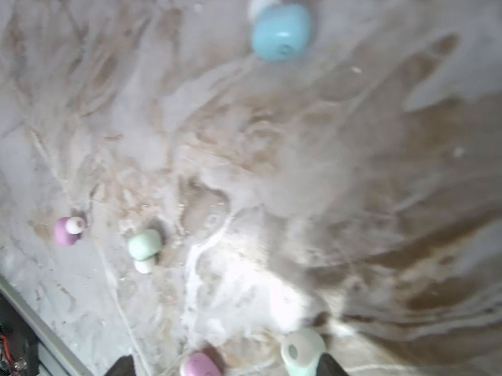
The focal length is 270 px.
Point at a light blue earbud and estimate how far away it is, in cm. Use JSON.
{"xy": [283, 22], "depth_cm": 9.2}
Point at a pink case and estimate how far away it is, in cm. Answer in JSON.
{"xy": [200, 371], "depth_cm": 14.8}
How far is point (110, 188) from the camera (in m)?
0.18
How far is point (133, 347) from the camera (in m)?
0.20
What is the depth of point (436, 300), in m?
0.09
